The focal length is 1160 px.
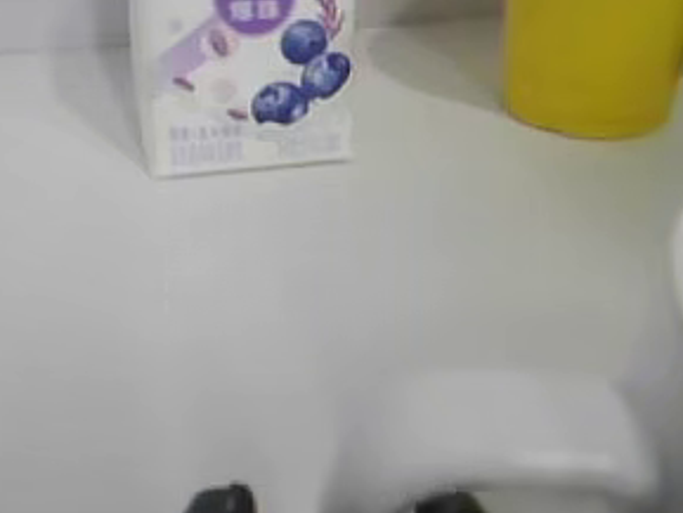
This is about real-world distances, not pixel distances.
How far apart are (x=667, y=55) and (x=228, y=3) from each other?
121 mm

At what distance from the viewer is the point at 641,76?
1.036ft

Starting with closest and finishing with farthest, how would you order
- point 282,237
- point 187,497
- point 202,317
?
point 187,497 → point 202,317 → point 282,237

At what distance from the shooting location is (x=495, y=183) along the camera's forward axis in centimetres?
30.0

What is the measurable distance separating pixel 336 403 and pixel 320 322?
0.03 meters

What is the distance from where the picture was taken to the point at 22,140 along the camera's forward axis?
0.31 metres

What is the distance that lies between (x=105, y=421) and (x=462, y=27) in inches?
8.91

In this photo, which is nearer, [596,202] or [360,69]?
[596,202]

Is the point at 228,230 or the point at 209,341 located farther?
the point at 228,230

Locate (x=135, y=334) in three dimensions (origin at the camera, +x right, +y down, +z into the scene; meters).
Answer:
(-0.043, 0.016, 0.240)

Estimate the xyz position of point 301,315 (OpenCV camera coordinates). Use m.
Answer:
(-0.009, 0.013, 0.248)

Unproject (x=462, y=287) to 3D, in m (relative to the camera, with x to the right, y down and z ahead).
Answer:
(0.027, 0.007, 0.259)

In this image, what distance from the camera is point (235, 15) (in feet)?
0.91

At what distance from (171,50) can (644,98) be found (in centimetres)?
13.0

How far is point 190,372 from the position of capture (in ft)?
0.75

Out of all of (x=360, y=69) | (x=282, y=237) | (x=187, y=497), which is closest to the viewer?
(x=187, y=497)

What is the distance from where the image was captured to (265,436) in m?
0.21

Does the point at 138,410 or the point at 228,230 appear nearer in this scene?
the point at 138,410

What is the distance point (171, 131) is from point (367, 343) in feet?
0.28

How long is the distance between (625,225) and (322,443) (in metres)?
0.11

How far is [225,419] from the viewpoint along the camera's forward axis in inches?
8.56

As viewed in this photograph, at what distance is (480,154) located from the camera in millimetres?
314

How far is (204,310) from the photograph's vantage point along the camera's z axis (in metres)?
0.25
